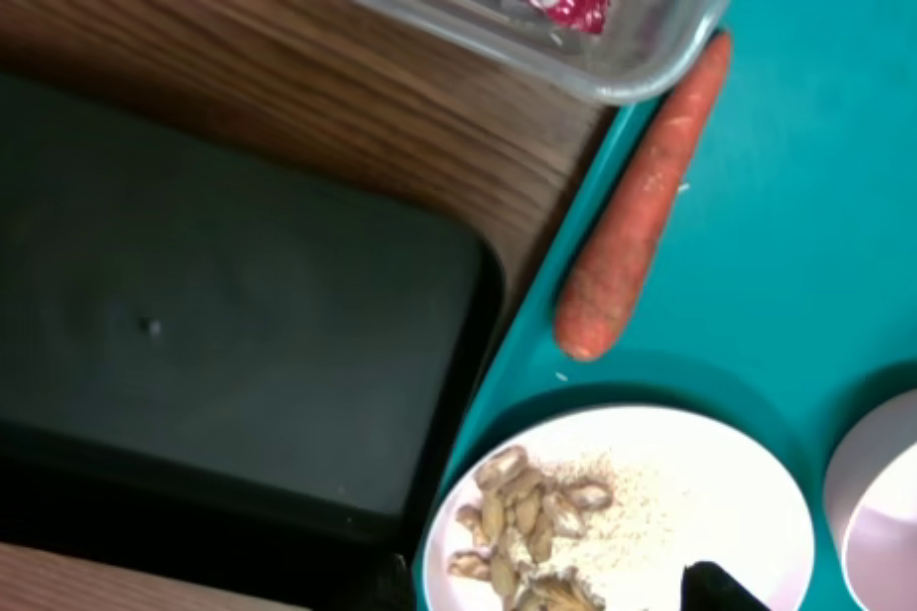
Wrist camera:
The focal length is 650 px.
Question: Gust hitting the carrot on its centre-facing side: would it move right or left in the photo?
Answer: right

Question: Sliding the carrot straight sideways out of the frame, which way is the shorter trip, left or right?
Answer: right

